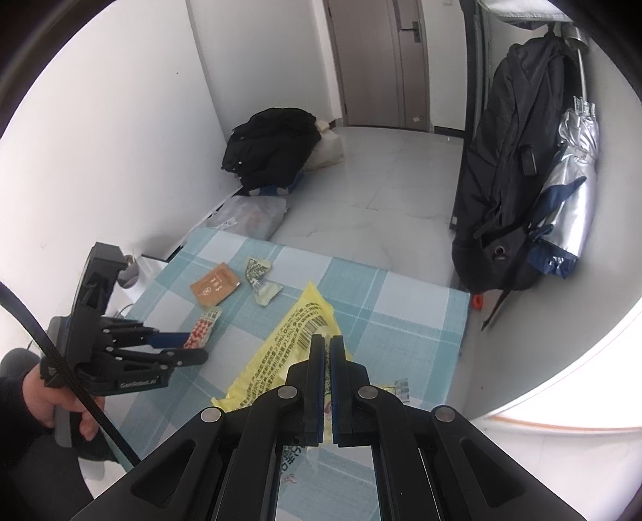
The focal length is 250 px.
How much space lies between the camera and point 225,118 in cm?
105.1

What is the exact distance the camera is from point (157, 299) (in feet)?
1.052

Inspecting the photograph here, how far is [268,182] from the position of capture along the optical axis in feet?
3.464

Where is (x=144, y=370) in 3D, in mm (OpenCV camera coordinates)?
(-148, 74, 149)

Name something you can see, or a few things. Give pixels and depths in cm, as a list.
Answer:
- yellow wrapper (289,341): 14.3 cm

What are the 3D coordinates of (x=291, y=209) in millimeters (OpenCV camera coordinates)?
(-176, -344, 1195)

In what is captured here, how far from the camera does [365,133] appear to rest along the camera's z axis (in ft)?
6.271

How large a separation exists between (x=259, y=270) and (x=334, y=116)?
242.1 centimetres

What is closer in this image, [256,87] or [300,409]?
[300,409]

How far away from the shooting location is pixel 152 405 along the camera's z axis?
211mm

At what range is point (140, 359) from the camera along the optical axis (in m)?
0.162

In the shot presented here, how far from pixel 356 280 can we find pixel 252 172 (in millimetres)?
926

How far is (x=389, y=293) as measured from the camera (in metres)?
0.266

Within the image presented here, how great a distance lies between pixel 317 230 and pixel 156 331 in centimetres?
89.1

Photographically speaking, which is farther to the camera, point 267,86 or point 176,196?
point 267,86

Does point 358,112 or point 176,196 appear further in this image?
point 358,112

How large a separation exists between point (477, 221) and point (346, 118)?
2.368 metres

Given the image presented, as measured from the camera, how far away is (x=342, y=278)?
0.290m
